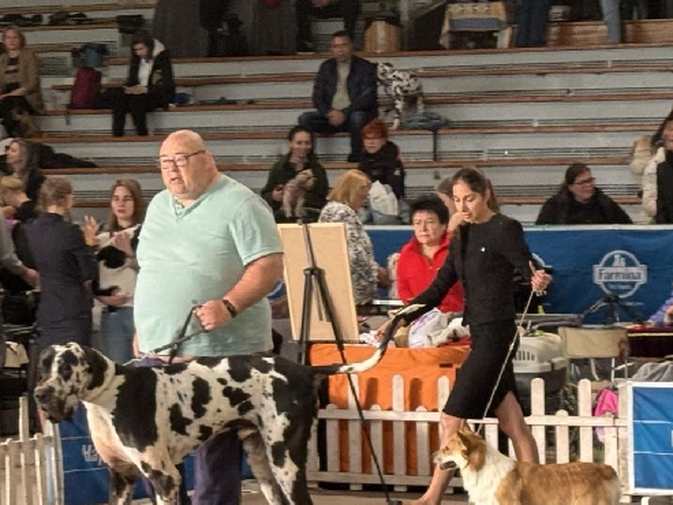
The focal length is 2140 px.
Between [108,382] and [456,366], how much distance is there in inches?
151

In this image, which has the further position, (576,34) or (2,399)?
(576,34)

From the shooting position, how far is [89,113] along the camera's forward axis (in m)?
23.9

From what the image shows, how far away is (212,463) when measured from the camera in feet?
30.3

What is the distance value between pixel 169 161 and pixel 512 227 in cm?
197

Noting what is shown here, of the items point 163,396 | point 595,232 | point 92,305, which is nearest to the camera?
point 163,396

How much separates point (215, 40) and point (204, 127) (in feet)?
4.78

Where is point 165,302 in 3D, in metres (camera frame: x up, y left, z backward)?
(-0.21, 0.73, -9.13)

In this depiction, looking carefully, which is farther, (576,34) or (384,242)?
(576,34)

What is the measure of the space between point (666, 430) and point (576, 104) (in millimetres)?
10692

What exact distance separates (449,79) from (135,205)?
903cm

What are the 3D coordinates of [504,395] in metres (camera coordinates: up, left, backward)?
(-0.71, -0.83, -10.56)

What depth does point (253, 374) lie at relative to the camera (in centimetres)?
895

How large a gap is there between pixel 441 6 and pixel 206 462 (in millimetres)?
15130

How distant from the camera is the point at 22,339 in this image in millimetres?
14321

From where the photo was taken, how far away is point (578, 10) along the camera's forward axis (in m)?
23.2

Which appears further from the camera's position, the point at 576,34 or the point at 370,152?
the point at 576,34

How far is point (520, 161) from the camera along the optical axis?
21237 millimetres

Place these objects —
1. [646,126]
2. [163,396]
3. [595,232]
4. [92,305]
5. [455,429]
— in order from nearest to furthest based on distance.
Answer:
1. [163,396]
2. [455,429]
3. [92,305]
4. [595,232]
5. [646,126]

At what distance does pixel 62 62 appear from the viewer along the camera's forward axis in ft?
84.4

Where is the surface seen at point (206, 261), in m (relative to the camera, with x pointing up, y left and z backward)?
(-0.04, 0.55, -9.04)

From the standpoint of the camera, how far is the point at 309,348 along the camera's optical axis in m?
12.5

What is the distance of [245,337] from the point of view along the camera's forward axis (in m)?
9.16
